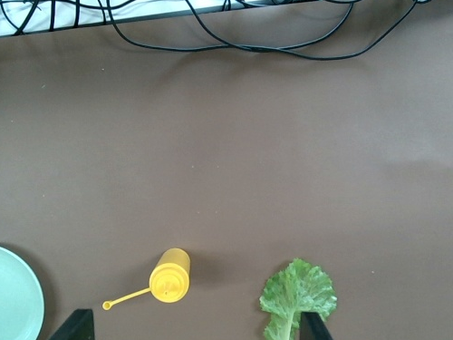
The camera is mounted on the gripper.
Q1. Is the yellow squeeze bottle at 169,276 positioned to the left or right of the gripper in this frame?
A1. The answer is left.

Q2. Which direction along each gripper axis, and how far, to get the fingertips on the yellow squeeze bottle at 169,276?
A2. Shift 5.0 cm to the left, 6.9 cm down and 24.3 cm forward.

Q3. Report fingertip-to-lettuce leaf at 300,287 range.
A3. 42.7 cm, roughly.

